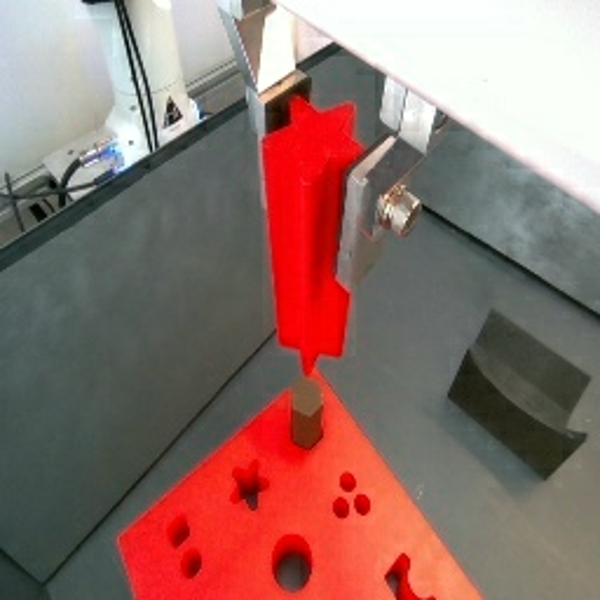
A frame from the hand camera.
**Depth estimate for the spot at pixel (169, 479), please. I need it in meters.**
0.406 meters.

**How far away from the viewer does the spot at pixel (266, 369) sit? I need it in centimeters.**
47.6 centimeters.

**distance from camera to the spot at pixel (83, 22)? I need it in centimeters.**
71.4 centimeters.

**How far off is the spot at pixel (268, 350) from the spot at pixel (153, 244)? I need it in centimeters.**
17.5 centimeters.

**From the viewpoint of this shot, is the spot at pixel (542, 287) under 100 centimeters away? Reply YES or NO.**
YES.

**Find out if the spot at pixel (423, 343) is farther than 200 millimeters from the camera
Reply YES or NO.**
YES.

